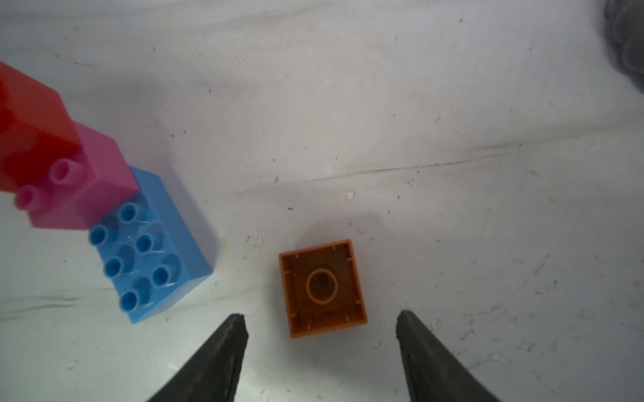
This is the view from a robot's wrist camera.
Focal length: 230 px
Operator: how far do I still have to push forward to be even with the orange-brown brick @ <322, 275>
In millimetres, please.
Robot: 14
